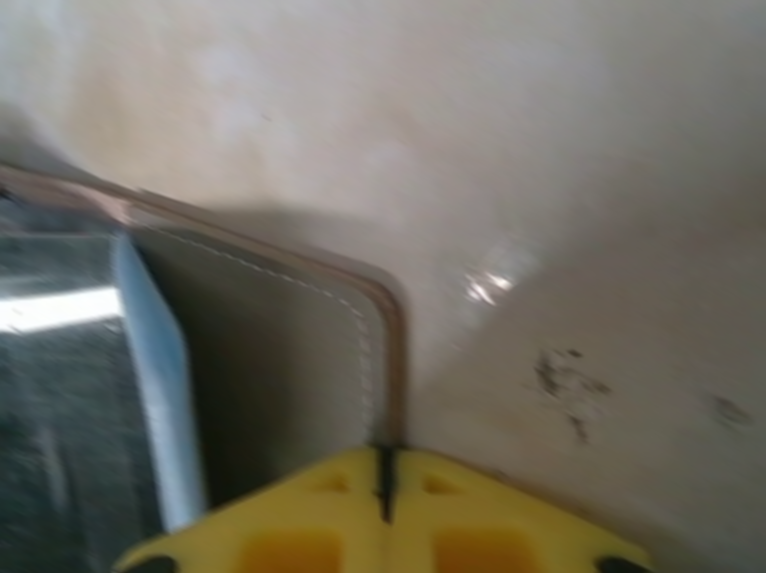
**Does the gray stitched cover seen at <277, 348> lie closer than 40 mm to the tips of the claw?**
yes

